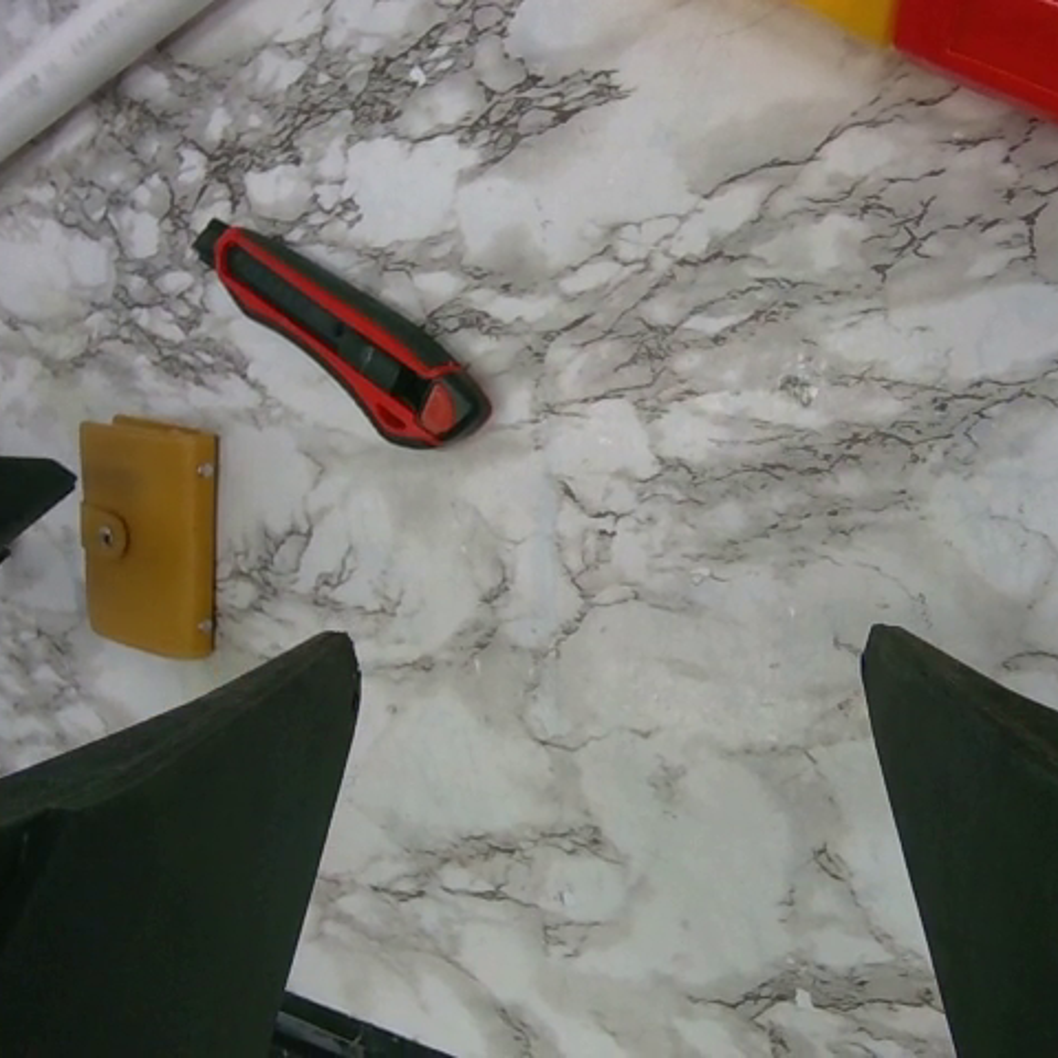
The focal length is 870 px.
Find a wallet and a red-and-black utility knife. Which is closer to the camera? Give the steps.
Wallet: at (148, 472), depth ≈ 38.8 cm
Red-and-black utility knife: at (395, 369), depth ≈ 31.7 cm
Depths: 31.7 < 38.8
Closer to the camera: red-and-black utility knife
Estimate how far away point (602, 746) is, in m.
0.32
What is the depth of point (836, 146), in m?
0.26
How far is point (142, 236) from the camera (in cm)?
40.3
